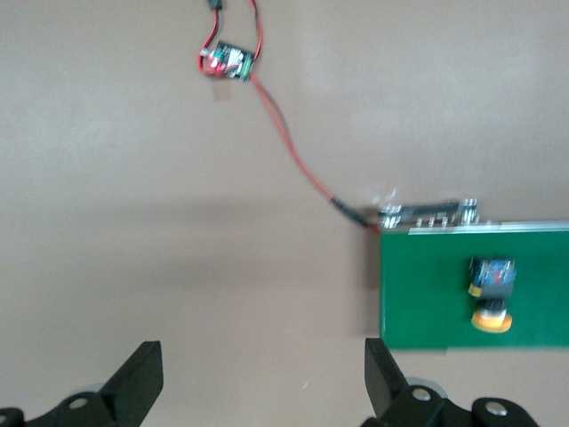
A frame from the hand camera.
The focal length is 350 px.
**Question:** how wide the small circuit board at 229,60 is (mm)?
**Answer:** Around 37 millimetres, I'd say.

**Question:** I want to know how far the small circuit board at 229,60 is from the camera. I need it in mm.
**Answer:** About 424 millimetres from the camera.

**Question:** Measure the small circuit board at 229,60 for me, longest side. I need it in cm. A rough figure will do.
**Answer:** Around 5 centimetres long.

